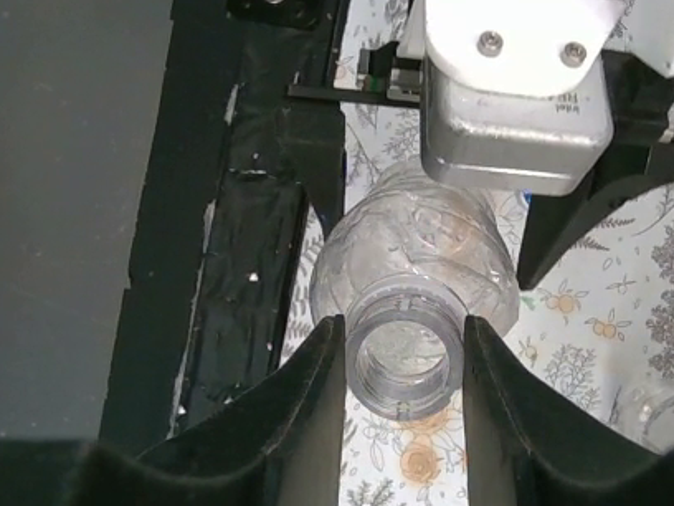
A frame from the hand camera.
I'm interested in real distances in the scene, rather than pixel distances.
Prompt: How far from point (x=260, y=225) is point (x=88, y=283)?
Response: ~0.138 metres

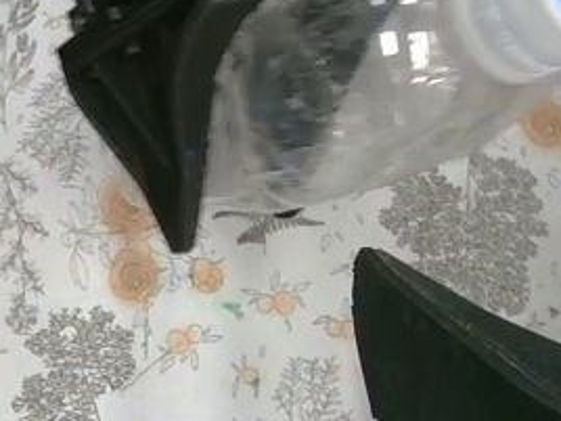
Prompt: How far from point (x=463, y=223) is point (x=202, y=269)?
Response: ~0.147 metres

